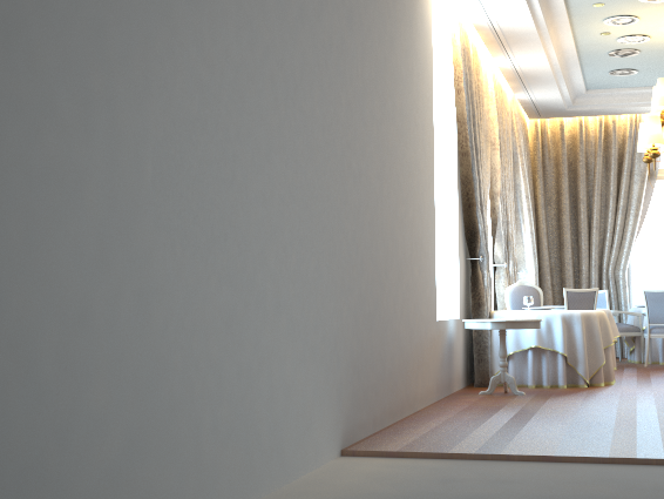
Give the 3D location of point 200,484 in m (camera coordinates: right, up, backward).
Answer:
(-0.58, -1.03, -4.72)

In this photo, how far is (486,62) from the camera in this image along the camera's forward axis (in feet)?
45.0

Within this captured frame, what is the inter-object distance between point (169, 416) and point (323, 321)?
2230 mm

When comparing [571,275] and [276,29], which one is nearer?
[276,29]

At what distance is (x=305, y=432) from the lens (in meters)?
6.18

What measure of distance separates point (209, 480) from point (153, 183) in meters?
1.43

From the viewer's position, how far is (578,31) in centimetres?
1282

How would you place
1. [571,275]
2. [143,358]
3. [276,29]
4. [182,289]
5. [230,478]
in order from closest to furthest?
[143,358] → [182,289] → [230,478] → [276,29] → [571,275]

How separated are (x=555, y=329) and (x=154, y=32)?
8.13 metres

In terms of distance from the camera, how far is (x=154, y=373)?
429 cm

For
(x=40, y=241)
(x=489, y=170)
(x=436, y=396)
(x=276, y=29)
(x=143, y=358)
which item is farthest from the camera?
(x=489, y=170)

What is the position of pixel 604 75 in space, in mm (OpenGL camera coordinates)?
(4119, 2617, -15418)

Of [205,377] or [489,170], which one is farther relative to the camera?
[489,170]

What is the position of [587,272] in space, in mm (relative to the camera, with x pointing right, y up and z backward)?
(4263, -392, -17290)

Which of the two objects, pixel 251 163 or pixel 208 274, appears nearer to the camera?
pixel 208 274

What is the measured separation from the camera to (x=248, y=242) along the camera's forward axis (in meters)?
5.31

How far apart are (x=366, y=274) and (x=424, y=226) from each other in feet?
7.29

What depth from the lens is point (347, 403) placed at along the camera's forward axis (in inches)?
278

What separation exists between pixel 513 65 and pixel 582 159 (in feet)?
14.2

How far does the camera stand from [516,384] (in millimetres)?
11639

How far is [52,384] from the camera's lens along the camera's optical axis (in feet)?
11.7

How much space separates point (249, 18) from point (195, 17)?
0.71m

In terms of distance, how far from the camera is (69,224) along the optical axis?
12.0 feet
